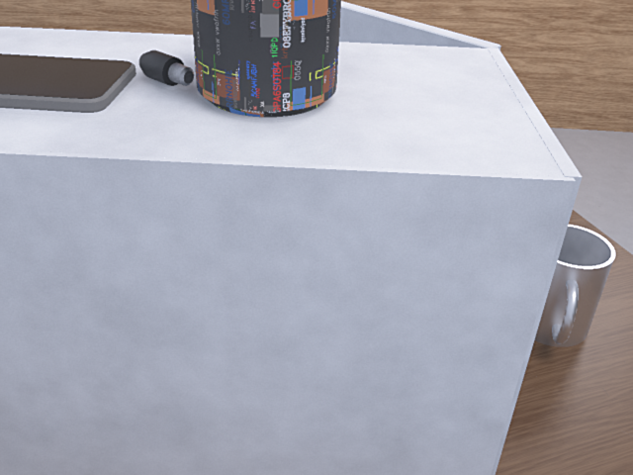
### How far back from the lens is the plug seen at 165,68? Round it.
Roughly 40 cm.

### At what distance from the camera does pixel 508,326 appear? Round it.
Roughly 37 cm.

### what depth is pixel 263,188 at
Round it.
Roughly 33 cm.

